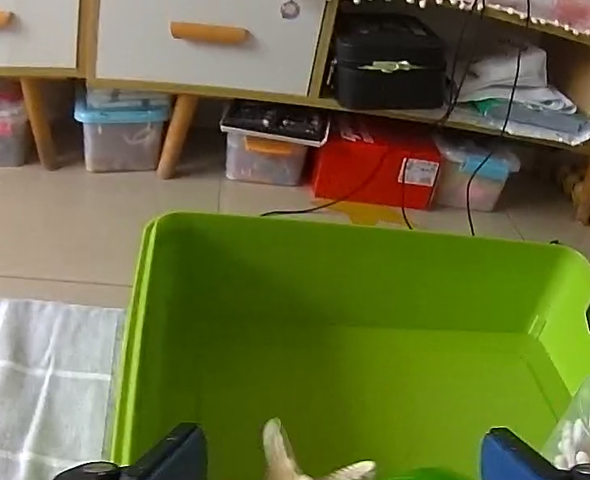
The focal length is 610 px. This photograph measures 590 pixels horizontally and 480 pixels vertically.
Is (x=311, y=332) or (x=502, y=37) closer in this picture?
(x=311, y=332)

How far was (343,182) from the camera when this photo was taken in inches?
43.30

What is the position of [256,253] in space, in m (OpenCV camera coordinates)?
(-0.020, 0.007, 0.315)

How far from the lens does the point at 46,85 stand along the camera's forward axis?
1.00 meters

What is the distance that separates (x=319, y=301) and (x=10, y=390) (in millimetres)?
171

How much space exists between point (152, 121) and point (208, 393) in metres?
0.84

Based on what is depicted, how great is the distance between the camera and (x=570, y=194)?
4.266 feet

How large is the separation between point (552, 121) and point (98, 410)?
38.98 inches

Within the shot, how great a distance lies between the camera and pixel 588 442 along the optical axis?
7.73 inches

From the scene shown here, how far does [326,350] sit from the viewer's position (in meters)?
0.33

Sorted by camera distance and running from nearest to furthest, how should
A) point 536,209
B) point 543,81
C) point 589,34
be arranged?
1. point 589,34
2. point 543,81
3. point 536,209

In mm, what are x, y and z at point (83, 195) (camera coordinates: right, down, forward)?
(-371, -83, 1025)

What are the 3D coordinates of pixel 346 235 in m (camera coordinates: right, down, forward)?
(0.027, -0.002, 0.317)

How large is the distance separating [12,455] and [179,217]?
0.14 metres

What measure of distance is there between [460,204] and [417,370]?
0.88 m

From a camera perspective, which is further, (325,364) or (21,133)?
(21,133)

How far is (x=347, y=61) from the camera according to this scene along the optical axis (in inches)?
37.04

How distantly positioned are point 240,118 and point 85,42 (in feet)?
0.98

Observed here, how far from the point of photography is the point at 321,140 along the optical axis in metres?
1.03

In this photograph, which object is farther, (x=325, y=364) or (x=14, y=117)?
(x=14, y=117)

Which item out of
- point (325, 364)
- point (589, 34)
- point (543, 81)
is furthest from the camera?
point (543, 81)

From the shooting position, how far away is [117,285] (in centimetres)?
85.5

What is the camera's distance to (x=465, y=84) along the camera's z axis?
103.2 cm
